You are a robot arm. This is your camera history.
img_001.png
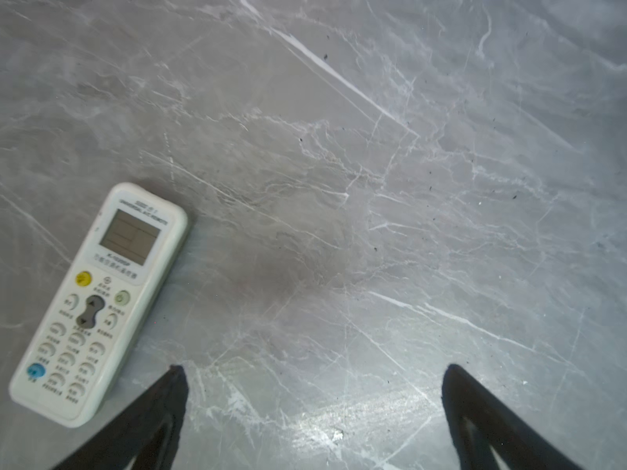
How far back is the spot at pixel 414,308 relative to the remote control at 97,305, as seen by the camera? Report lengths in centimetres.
3.0

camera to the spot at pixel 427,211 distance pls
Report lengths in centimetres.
19.2

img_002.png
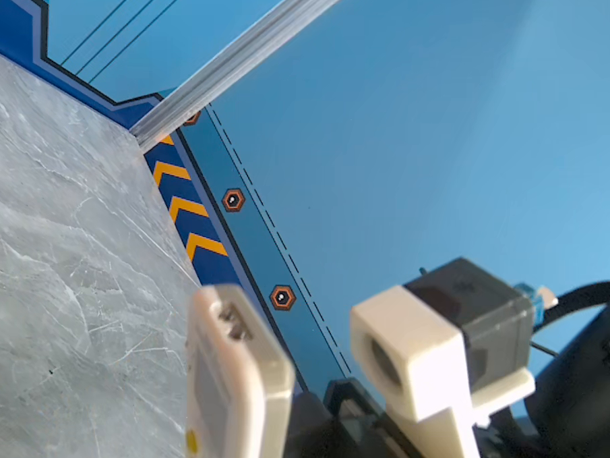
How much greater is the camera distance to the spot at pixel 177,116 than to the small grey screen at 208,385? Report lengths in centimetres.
76.3

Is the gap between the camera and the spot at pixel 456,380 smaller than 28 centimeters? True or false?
true

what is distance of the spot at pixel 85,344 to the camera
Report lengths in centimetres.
40.8

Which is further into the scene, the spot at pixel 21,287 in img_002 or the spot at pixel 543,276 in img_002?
spot at pixel 543,276 in img_002

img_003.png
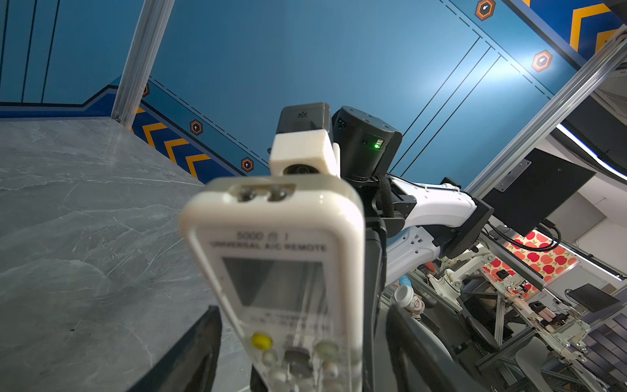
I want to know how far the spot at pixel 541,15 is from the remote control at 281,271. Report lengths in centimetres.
85.0

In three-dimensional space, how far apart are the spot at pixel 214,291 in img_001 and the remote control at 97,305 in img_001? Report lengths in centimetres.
6.4

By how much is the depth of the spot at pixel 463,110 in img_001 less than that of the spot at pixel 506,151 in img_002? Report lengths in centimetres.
61.0

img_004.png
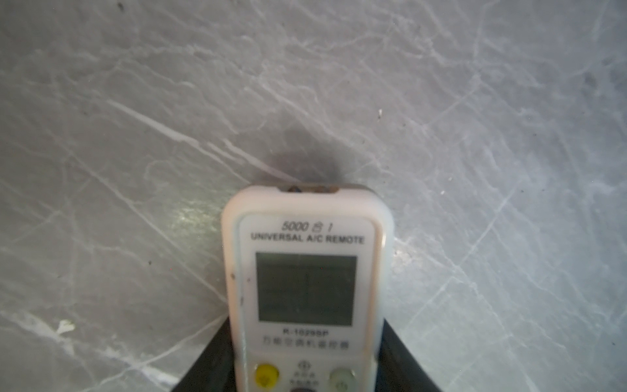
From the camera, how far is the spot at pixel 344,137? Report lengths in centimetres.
8.4

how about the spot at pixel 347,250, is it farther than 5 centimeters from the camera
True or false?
true

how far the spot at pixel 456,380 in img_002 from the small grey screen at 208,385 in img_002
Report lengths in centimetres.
7.9

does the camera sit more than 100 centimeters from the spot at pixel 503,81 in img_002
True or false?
false

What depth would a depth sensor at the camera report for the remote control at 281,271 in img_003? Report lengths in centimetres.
6.1

